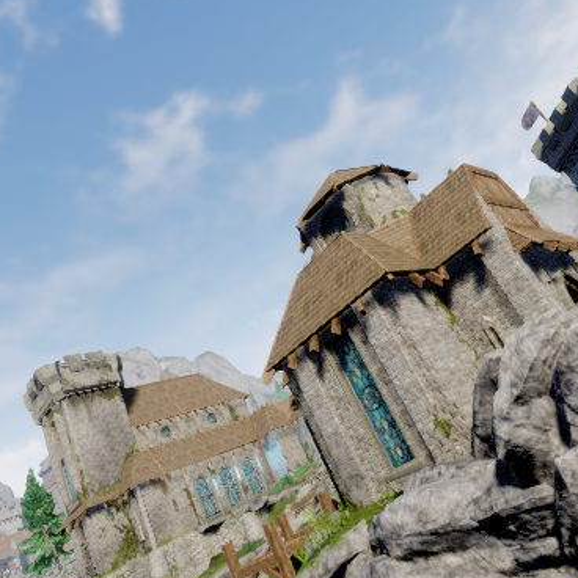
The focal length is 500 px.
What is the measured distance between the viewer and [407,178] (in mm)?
23737

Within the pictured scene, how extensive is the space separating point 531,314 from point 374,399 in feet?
19.2

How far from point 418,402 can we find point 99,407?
45.0m

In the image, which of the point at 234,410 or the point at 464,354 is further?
the point at 234,410

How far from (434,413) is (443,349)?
2158 millimetres

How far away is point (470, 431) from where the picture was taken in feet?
47.9

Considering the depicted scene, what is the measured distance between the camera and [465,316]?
1762cm

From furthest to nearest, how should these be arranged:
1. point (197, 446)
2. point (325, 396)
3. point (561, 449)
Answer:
1. point (197, 446)
2. point (325, 396)
3. point (561, 449)

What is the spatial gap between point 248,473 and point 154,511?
1098cm

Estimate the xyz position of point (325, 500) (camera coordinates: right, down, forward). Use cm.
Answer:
(154, 851, 2068)

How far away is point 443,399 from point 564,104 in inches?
1399

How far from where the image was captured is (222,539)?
156 ft

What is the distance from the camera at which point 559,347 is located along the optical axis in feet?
35.5

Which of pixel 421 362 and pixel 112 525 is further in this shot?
pixel 112 525

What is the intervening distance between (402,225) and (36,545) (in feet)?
173

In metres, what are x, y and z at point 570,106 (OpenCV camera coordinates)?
(22.20, -14.40, 37.83)

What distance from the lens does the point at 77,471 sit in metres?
49.5

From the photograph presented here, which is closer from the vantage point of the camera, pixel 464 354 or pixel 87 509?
pixel 464 354

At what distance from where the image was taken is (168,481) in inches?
1961

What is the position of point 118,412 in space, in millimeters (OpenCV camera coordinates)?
(-17619, 12757, 53985)

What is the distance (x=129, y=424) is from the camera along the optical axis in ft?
177

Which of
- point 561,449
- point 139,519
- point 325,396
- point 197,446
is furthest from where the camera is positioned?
point 197,446

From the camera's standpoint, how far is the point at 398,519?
1308 cm
